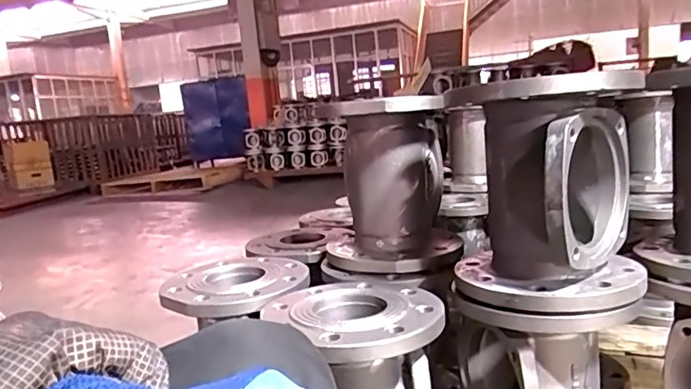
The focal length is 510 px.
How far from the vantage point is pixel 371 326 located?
1.624ft

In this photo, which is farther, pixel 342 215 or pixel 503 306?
pixel 342 215

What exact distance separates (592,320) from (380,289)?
0.732 ft

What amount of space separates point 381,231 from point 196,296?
9.71 inches

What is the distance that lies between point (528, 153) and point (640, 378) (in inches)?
18.59

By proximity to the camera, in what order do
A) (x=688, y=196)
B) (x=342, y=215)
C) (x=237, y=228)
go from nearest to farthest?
1. (x=688, y=196)
2. (x=342, y=215)
3. (x=237, y=228)

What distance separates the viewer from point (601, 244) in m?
0.51

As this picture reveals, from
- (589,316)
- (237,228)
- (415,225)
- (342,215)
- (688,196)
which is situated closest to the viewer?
(589,316)

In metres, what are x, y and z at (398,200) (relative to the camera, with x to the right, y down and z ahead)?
(0.069, 0.008, 0.669)

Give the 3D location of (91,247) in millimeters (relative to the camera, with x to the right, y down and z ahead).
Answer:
(-1284, 269, 2593)

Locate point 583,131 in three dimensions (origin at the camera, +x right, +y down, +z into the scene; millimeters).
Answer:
(235, -62, 505)

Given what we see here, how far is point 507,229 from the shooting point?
1.808 ft

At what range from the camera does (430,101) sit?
1.989ft

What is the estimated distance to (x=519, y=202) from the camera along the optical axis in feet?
1.74

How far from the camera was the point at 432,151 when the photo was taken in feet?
2.32

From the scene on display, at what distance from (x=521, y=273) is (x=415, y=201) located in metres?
0.18

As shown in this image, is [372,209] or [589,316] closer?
[589,316]

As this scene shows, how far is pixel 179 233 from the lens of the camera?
2692 mm

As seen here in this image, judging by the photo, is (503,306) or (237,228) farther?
(237,228)

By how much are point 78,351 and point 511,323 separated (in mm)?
397

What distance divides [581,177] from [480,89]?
18.4 cm

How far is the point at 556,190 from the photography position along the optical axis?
0.45 metres

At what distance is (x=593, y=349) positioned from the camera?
54.0 centimetres
